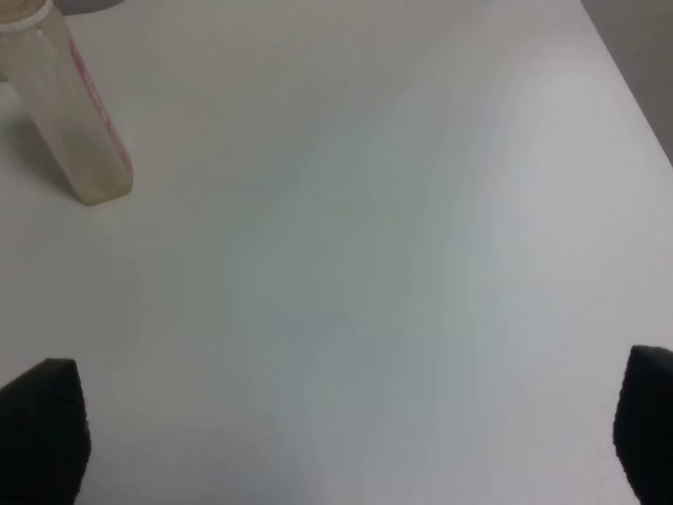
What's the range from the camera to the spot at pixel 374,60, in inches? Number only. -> 20.9
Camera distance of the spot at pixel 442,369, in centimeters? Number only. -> 35.5
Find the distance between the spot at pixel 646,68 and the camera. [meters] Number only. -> 0.554
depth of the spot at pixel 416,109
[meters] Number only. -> 0.491
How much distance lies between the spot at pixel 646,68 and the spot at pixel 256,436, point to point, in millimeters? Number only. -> 459
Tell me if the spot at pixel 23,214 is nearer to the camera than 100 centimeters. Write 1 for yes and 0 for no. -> 1
